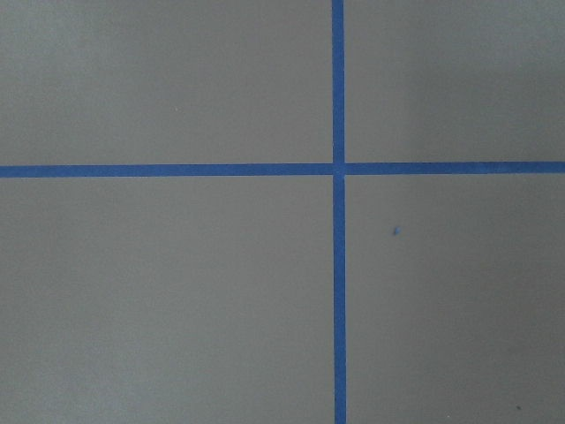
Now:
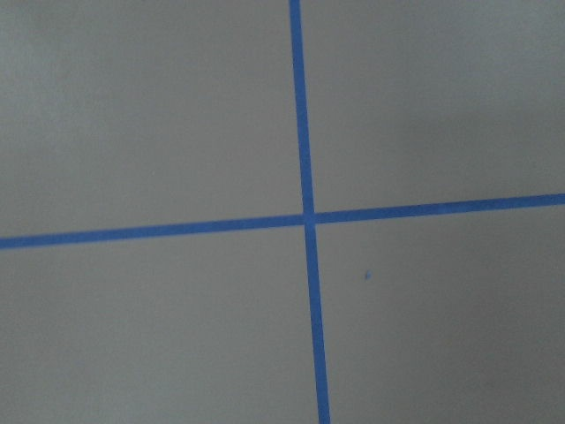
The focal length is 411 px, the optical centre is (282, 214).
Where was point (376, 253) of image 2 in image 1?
[405, 210]
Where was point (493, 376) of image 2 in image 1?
[514, 342]
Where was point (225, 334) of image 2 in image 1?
[244, 281]
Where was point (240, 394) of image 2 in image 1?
[255, 342]
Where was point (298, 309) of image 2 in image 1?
[321, 261]
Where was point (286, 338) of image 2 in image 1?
[306, 289]
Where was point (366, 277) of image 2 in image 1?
[393, 233]
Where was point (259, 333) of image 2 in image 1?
[279, 282]
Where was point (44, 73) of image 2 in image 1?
out of view
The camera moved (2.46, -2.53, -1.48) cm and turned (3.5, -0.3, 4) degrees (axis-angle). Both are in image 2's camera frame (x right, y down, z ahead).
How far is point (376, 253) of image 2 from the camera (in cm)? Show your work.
Same point in image 1: (405, 210)
Lens distortion: small
With the camera's turn undone = (405, 210) rotated by (-3.5, 0.3, -4) degrees = (408, 226)
Parallax in x = 408 - 376 = 32 px
Pixels from centre = 408 - 282 = 126 px
Depth = (focal length * move right - pixels from centre * move ahead) / parallax = (411 * 2.46 - 126 * (-1.48)) / 32 = (1011.06 - (-186.48)) / 32 = 1197.54 / 32 = 37.4 cm
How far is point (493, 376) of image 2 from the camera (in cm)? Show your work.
Same point in image 1: (514, 342)
Lens distortion: small
With the camera's turn undone = (514, 342) rotated by (-3.5, 0.3, -4) degrees = (531, 353)
Parallax in x = 531 - 493 = 38 px
Pixels from centre = 531 - 282 = 249 px
Depth = (focal length * move right - pixels from centre * move ahead) / parallax = (411 * 2.46 - 249 * (-1.48)) / 38 = (1011.06 - (-368.52)) / 38 = 1379.58 / 38 = 36.3 cm
